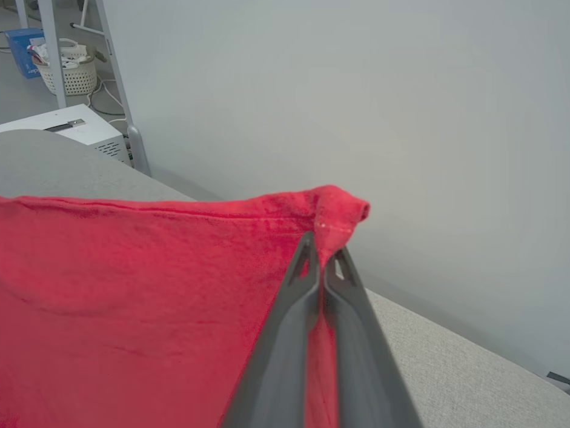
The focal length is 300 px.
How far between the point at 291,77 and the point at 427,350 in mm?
441

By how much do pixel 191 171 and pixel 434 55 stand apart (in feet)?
2.074

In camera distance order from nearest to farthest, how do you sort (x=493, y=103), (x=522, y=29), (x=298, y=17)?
(x=522, y=29)
(x=493, y=103)
(x=298, y=17)

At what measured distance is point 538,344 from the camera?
0.480 metres

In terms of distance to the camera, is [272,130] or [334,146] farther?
[272,130]

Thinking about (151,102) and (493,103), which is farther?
(151,102)

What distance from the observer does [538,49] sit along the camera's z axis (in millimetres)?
288

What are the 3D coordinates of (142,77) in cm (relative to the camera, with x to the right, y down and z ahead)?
(-33.1, -31.6, 71.1)

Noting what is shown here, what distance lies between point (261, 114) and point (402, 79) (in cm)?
26.5

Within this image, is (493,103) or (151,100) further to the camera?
(151,100)

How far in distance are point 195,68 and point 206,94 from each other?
0.162 feet

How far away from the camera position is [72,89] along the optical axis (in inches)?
55.77

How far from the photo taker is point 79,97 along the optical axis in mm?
1435

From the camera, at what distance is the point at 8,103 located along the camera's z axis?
1378 mm

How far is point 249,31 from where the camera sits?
478 mm

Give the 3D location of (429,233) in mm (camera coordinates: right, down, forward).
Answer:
(246, 34, 488)

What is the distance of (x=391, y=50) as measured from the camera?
0.374m

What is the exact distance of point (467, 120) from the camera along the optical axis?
1.196 feet

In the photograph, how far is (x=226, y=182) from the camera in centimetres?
74.2

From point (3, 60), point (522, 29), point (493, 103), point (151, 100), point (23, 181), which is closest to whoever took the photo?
point (522, 29)

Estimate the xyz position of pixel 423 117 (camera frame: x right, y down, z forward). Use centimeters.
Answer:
(19.0, -13.3, 39.5)

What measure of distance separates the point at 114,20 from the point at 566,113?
830mm

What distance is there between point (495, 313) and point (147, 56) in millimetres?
863
